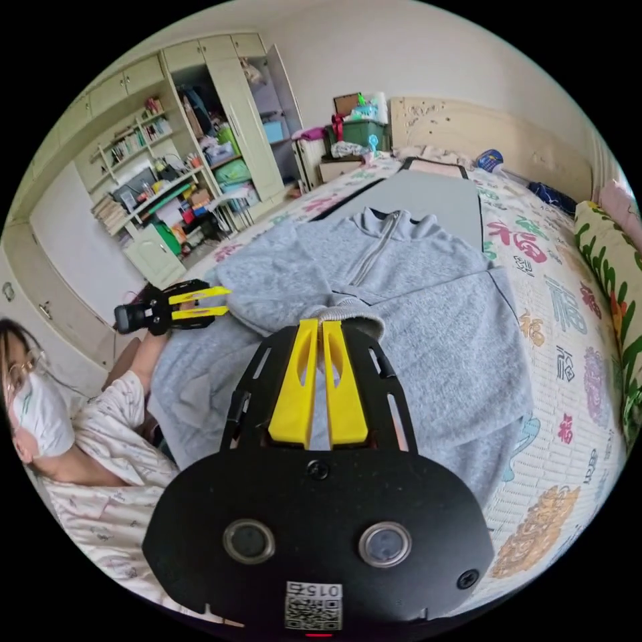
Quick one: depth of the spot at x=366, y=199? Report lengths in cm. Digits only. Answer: 78.8
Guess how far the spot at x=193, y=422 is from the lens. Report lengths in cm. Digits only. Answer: 28.2
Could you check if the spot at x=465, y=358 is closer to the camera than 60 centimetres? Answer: yes
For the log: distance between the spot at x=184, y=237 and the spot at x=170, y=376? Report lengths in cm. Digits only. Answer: 309.9
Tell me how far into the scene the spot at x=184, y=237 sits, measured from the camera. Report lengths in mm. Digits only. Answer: 2415
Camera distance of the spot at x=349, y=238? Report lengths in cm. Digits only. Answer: 56.2
